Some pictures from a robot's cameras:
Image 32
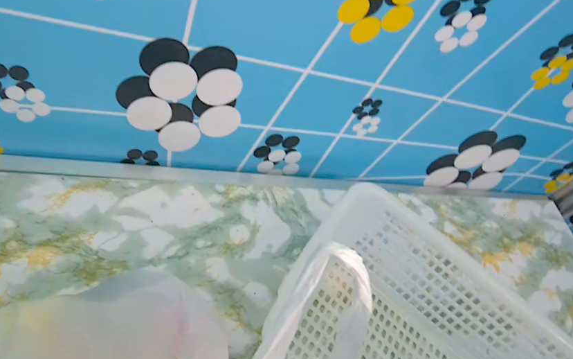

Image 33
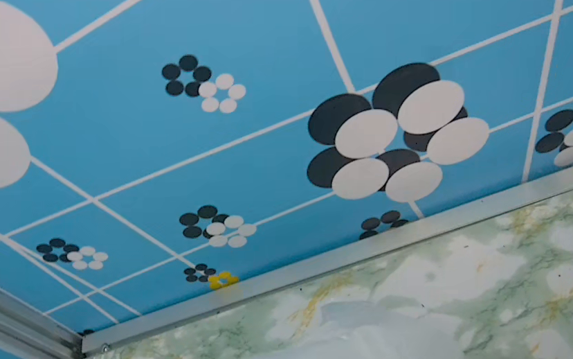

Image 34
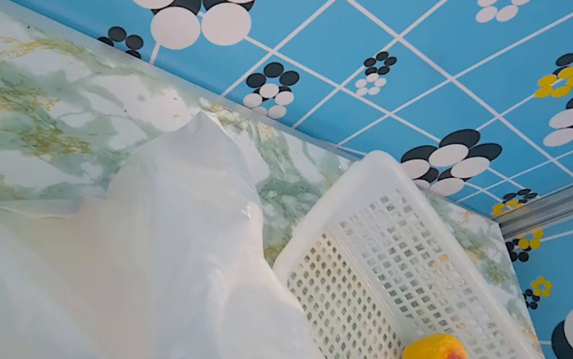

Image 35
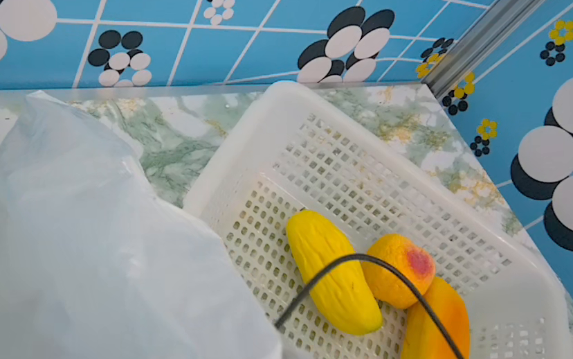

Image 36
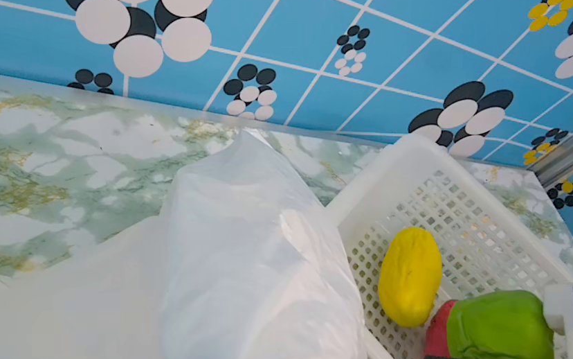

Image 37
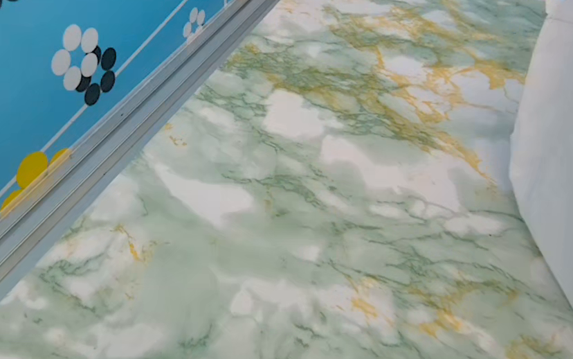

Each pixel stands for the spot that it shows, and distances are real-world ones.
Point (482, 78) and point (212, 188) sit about 21.5 centimetres from each other.
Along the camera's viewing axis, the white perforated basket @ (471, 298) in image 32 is 60.1 centimetres out.
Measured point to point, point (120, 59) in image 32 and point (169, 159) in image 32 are 17.8 centimetres apart.
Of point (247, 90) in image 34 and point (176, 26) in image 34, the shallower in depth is point (176, 26) in image 34.
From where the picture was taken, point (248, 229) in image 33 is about 50.4 centimetres away.
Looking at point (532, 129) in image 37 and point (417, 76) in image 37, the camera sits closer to point (532, 129) in image 37.
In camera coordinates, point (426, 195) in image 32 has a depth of 79.0 centimetres.
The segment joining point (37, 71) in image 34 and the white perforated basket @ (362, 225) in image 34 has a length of 38.5 centimetres.
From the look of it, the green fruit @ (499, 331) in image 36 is 41.9 centimetres from the camera.
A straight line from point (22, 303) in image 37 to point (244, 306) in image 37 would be 11.5 centimetres long.
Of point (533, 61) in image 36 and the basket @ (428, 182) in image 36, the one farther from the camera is point (533, 61) in image 36.
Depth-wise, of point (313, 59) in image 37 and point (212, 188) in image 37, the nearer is point (212, 188) in image 37.
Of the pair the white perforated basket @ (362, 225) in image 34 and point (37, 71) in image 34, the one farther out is the white perforated basket @ (362, 225) in image 34.
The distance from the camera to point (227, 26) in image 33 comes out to 32.8 centimetres.
